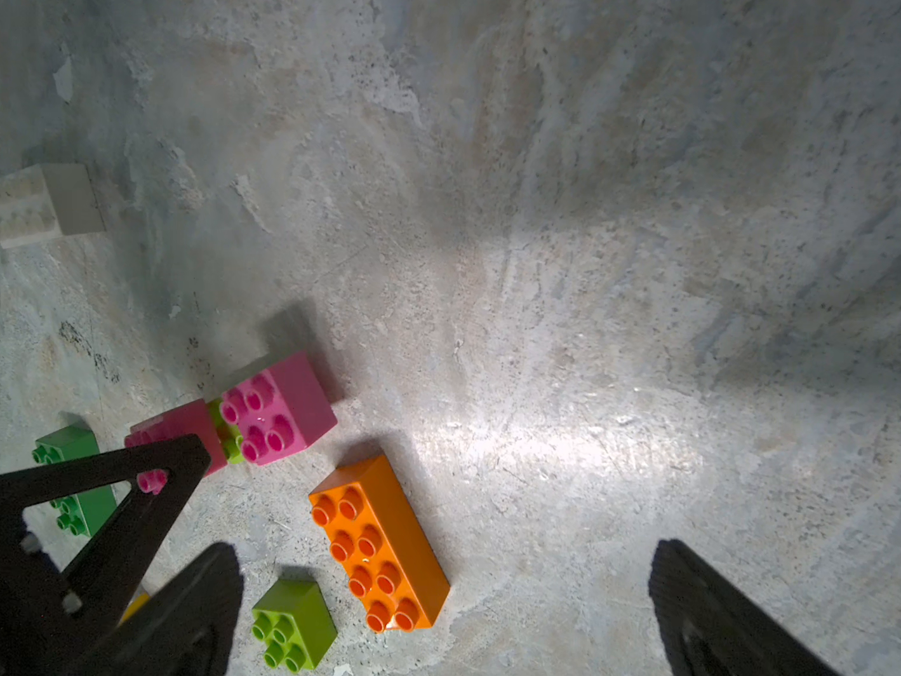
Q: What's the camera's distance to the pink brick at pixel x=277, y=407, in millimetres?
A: 163
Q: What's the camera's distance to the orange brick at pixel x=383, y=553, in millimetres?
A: 174
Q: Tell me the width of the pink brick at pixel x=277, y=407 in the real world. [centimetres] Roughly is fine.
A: 4
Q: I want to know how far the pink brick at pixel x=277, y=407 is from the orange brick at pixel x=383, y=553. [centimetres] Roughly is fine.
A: 7
